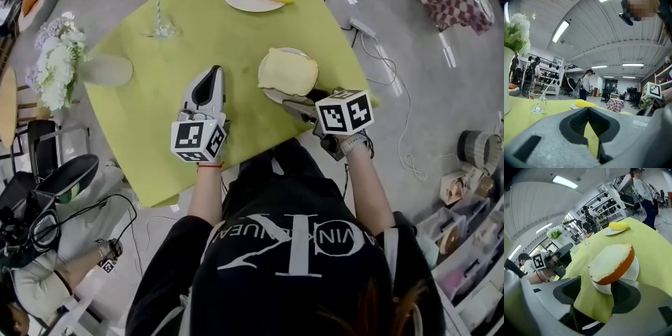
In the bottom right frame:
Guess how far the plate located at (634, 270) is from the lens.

8.6 centimeters.

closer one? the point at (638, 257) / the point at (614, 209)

The point at (638, 257).

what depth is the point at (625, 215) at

217.0 centimeters.

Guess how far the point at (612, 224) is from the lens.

29.0 centimeters.

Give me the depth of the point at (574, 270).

30.3 centimeters.

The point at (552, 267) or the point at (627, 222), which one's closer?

The point at (552, 267).

